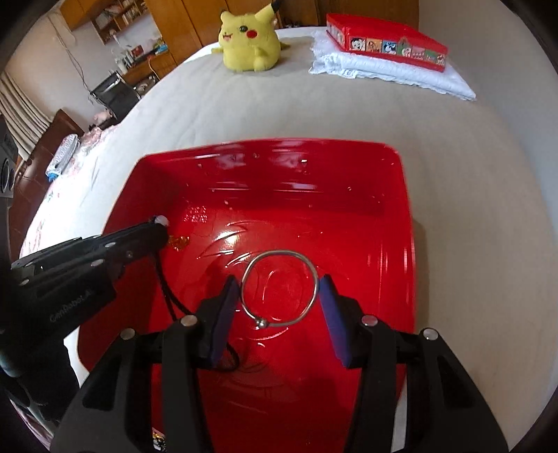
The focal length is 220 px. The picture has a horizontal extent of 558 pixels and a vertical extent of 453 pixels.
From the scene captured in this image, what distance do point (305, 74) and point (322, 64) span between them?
0.049 meters

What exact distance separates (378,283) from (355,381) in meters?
0.083

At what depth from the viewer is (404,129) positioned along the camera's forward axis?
0.729 ft

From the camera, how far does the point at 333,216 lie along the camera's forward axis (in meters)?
0.190

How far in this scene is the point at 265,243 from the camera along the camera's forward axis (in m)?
0.192

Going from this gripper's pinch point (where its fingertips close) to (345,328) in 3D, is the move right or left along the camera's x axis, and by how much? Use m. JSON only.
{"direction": "right", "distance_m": 0.023}

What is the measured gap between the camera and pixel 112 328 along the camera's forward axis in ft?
0.480

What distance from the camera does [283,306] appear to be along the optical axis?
0.165 m

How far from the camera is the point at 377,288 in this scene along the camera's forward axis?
0.505 ft

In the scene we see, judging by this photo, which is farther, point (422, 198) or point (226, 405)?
point (422, 198)

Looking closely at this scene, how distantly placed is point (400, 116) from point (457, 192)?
13.4 centimetres

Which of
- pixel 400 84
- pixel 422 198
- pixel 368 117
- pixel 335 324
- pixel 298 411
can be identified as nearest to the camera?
pixel 335 324

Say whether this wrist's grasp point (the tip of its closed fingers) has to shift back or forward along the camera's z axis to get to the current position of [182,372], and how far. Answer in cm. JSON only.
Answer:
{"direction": "back", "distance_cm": 7.9}

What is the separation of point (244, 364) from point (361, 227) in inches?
6.10

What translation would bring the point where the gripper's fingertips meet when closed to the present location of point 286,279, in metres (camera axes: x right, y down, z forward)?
(0.004, 0.006, 0.045)

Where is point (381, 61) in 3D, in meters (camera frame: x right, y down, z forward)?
(0.183, -0.301, 0.265)

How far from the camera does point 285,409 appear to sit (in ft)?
0.413

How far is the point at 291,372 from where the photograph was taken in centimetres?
14.0

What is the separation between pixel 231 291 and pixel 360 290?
104 mm

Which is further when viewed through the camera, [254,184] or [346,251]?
[254,184]

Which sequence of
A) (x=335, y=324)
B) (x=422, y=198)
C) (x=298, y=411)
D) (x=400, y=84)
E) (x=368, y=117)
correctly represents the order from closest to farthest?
(x=335, y=324) < (x=298, y=411) < (x=422, y=198) < (x=368, y=117) < (x=400, y=84)

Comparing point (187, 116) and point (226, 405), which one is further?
point (187, 116)

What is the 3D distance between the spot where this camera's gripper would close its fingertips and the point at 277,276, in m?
0.047

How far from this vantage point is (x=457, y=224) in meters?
0.159

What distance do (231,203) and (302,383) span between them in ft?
0.599

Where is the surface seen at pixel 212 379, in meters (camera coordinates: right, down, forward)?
(-0.058, 0.132, 0.145)

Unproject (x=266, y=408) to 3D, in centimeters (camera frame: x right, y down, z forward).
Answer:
(-1.1, 14.7, 12.8)
